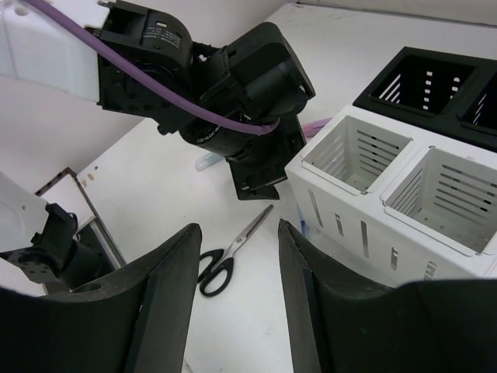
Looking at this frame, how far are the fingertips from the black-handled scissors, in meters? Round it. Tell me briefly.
Looks like 0.29 metres.
